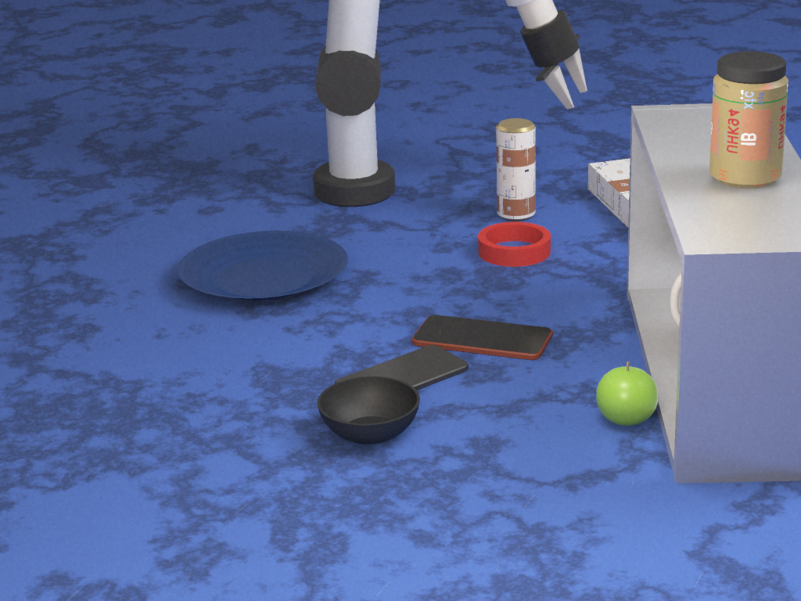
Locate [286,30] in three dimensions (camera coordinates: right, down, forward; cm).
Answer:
(-22.6, -53.7, 316.2)

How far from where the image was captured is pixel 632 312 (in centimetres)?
190.8

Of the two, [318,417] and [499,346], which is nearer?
[318,417]

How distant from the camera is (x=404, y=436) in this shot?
5.458 ft

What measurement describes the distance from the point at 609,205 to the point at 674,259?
306 mm

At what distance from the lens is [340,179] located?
227.2 cm

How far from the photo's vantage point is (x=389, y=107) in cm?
268.2

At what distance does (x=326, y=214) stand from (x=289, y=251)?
15.5 centimetres

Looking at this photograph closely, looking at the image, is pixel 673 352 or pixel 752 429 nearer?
pixel 752 429

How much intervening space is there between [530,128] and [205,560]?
2.954ft

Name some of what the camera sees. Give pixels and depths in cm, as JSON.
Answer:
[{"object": "phone", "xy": [483, 336], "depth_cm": 185.2}]

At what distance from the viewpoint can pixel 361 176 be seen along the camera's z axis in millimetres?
2274

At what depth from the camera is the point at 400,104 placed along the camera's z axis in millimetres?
2695

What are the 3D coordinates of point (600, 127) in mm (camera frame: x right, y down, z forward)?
(320, -276, 2545)

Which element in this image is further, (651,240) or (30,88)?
(30,88)

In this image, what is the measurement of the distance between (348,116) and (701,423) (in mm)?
877

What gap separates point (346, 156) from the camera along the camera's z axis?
2260 millimetres

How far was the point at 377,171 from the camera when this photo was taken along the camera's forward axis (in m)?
2.296
